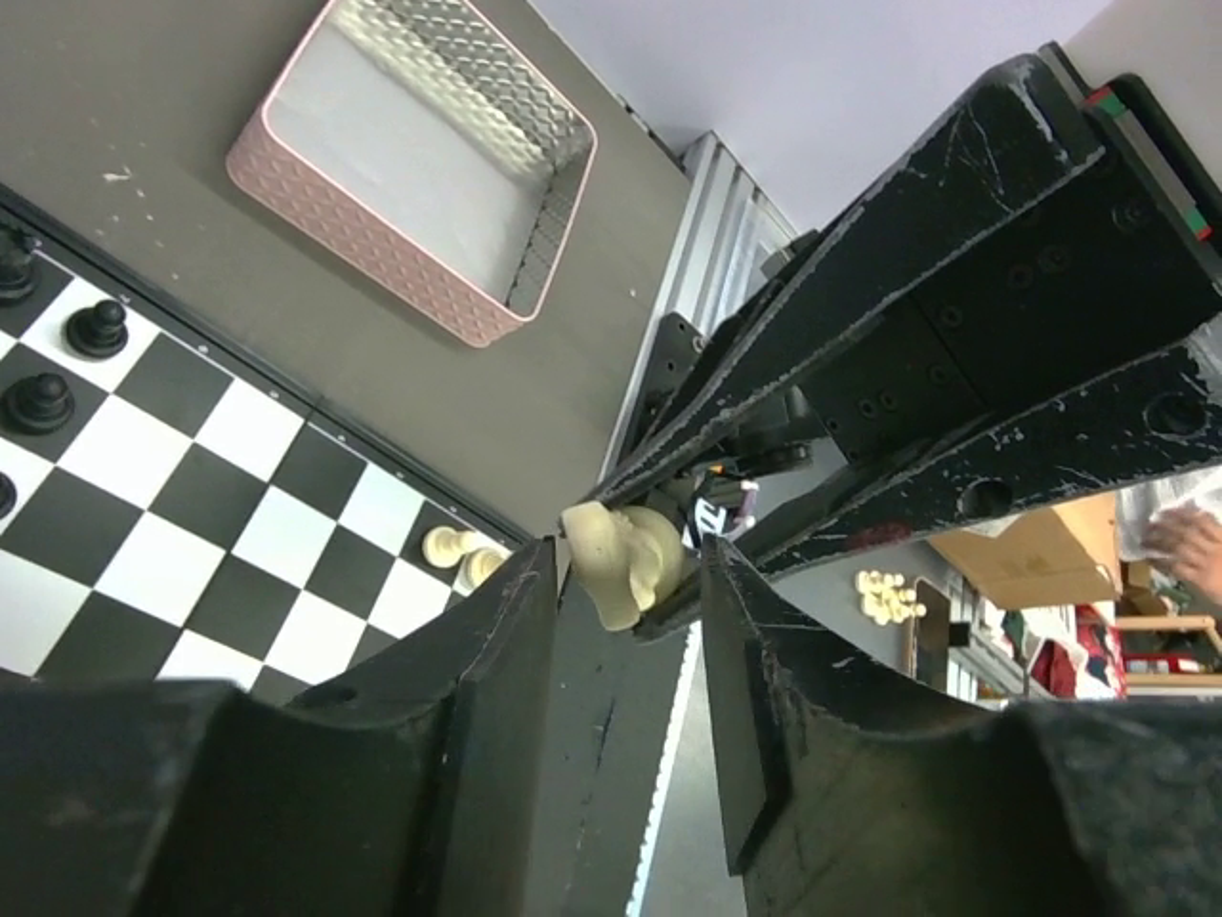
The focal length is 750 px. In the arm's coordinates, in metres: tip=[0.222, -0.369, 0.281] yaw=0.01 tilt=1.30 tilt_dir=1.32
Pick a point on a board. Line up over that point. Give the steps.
Board: at (205, 526)
Spot straight below the gripper: (625, 555)
Error right in the image ~ -0.028 m
Error up in the image ~ 0.045 m
Image right, in the arm's axes = (cos(yaw), sin(yaw)) = (cos(0.01), sin(0.01)) = (1.000, 0.010)
Image up, in the arm's axes = (-sin(yaw), cos(yaw)) = (-0.010, 1.000)
Move = error right * image right + error up * image up = -0.028 * (1.000, 0.010) + 0.045 * (-0.010, 1.000) = (-0.028, 0.045) m
New position = tip + move = (0.222, -0.369) + (-0.028, 0.045) = (0.194, -0.324) m
Distance to move = sqrt((-0.028)**2 + 0.045**2) = 0.053 m
Lined up to begin with (within 0.02 m)? 0.053 >= 0.02, so no
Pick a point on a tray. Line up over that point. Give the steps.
Tray: at (409, 142)
Spot straight below the gripper: (625, 555)
Error right in the image ~ 0.046 m, after correcting for the viewing angle (in raw pixels, the point is left of the landing spot)
Error up in the image ~ 0.299 m
Image right, in the arm's axes = (cos(yaw), sin(yaw)) = (cos(0.01), sin(0.01)) = (1.000, 0.010)
Image up, in the arm's axes = (-sin(yaw), cos(yaw)) = (-0.010, 1.000)
Move = error right * image right + error up * image up = 0.046 * (1.000, 0.010) + 0.299 * (-0.010, 1.000) = (0.043, 0.299) m
New position = tip + move = (0.222, -0.369) + (0.043, 0.299) = (0.265, -0.070) m
Distance to move = sqrt(0.043**2 + 0.299**2) = 0.302 m
Lined up to begin with (within 0.02 m)? 0.302 >= 0.02, so no
